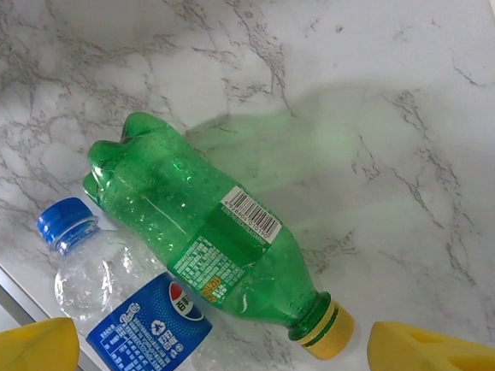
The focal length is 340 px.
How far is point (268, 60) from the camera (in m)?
0.213
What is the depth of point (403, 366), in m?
0.077
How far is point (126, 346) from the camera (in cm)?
16.4
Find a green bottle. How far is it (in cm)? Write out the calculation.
Pixel: (204, 239)
Edges: (107, 140), (325, 335)
Span in pixels = sqrt((325 - 107)^2 + (335 - 140)^2) = 292 px
True span: about 14.8 cm
Depth = focal length * true span / span in pixels = 340 * 14.8 / 292 = 17.2 cm
